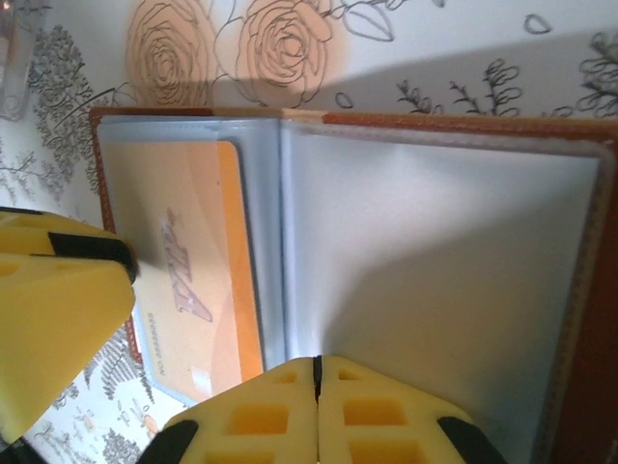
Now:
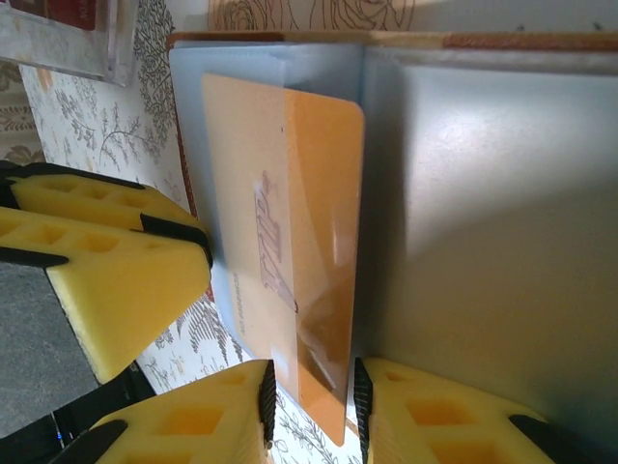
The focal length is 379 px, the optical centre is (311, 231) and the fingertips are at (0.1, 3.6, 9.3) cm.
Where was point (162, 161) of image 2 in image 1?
[66, 197]
